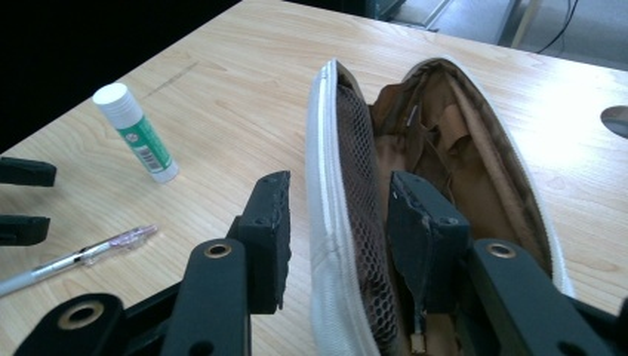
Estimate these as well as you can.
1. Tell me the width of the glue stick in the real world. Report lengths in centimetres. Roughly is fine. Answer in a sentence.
The glue stick is roughly 2 cm across.
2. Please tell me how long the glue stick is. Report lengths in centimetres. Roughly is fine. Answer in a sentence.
At its longest, the glue stick measures roughly 10 cm.
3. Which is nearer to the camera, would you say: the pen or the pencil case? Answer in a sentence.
In this photo, of the pen and the pencil case, the one closer to the camera is the pencil case.
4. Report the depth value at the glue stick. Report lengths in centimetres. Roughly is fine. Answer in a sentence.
The distance from the camera to the glue stick is 24 cm.
